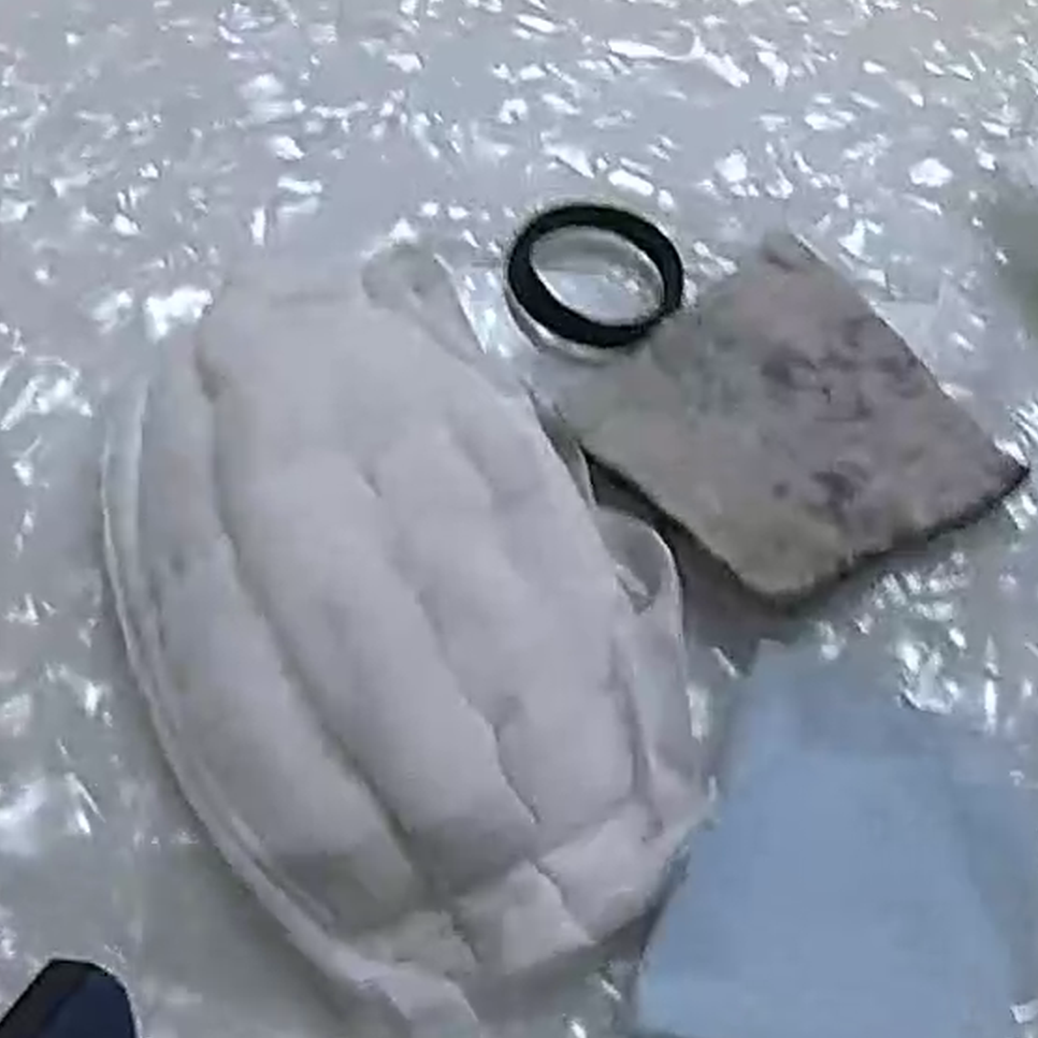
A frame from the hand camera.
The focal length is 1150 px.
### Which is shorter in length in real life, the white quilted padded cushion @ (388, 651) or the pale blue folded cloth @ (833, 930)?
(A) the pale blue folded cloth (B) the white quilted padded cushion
(A)

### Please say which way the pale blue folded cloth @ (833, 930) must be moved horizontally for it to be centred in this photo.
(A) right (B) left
(B)

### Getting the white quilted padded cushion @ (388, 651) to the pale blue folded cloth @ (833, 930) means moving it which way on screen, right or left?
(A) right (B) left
(A)

